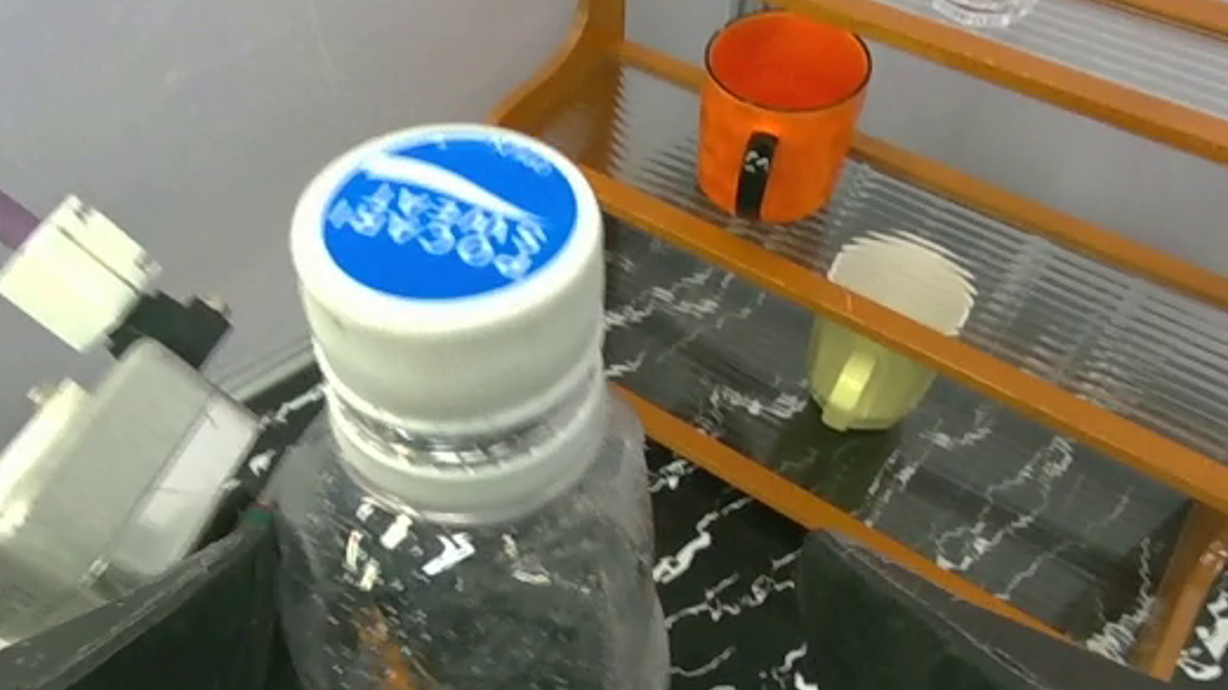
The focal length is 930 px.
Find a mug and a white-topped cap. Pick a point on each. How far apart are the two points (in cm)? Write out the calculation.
Mug: at (783, 88), depth ~ 50.6 cm
White-topped cap: at (444, 241), depth ~ 8.3 cm
Difference in the image plane ~ 22.3 cm
Depth difference = 50.6 - 8.3 = 42.3 cm
Total distance = sqrt(difference in the image plane**2 + depth difference**2) = sqrt(22.3**2 + 42.3**2) = 47.8 cm
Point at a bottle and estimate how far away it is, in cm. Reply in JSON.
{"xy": [474, 632], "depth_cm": 12.2}
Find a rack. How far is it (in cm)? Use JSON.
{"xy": [1134, 354], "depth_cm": 52.2}
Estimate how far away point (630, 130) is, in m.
0.677
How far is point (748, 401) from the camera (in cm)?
65.8
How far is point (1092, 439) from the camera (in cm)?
45.1
